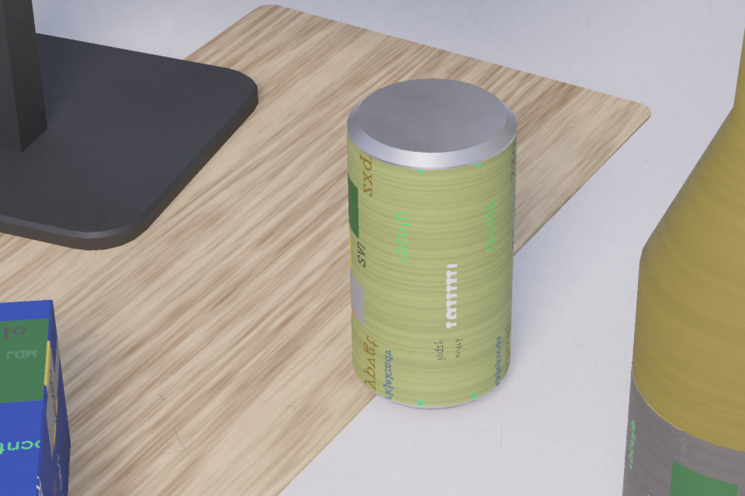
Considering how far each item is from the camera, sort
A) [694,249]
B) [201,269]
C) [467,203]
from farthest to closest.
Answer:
1. [201,269]
2. [467,203]
3. [694,249]

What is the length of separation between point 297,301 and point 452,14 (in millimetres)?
290

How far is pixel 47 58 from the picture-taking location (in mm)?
1047

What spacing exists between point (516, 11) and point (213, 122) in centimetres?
21.3

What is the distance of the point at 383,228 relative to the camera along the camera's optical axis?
0.763m

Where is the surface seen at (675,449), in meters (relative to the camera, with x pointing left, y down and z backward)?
(-0.086, 0.057, -0.567)

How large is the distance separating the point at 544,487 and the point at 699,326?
0.243 m

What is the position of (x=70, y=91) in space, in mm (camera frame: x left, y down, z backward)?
(155, -80, -1017)

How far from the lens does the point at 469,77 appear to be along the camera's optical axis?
1.044 m

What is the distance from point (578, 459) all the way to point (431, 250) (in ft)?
0.341

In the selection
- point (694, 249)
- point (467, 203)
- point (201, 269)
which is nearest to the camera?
point (694, 249)

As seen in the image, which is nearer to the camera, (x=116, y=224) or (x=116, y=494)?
(x=116, y=494)

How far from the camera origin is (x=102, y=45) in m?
1.059

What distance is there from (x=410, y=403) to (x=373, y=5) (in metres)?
0.373

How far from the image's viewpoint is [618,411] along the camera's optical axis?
0.810 meters

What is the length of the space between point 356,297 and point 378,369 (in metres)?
0.031

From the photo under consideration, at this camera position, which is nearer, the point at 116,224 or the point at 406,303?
the point at 406,303

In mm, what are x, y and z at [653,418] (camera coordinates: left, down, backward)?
(-81, 49, -571)

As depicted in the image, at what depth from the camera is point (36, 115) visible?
973 mm

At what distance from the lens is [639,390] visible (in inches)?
22.71

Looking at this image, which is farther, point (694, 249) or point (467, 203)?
point (467, 203)

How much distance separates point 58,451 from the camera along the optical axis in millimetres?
741

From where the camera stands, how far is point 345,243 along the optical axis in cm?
91.3
